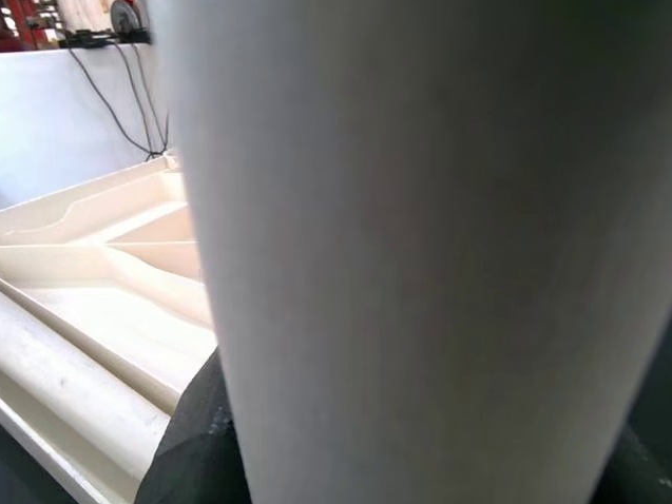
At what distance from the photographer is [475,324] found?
0.162 feet

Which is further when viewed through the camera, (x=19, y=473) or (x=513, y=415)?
(x=19, y=473)

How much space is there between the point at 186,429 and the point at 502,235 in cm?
5.4

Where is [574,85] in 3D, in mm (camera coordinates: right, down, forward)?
(23, -16, 41)

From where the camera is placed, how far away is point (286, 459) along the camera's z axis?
0.203ft

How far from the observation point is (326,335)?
2.07 inches

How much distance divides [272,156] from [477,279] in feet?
0.087

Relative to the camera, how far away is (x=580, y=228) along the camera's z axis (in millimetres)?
46

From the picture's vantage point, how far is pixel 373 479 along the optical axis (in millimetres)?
59

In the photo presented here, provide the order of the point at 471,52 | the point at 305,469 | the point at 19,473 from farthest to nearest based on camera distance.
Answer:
the point at 19,473 > the point at 305,469 > the point at 471,52

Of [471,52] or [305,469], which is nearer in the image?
[471,52]

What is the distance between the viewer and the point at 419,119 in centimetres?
4.3

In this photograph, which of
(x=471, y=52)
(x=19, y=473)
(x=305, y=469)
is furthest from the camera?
(x=19, y=473)

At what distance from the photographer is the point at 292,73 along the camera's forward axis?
0.044 m

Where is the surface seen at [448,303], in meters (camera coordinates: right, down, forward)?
(0.013, 0.006, 0.049)

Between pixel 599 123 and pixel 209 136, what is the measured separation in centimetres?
4.1

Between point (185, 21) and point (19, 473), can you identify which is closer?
point (185, 21)

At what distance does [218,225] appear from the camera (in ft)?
0.175

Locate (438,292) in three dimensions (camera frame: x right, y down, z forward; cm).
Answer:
(1.2, 0.5, 4.9)

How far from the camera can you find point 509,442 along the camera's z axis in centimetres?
5.6

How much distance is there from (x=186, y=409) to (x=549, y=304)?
5.5 centimetres
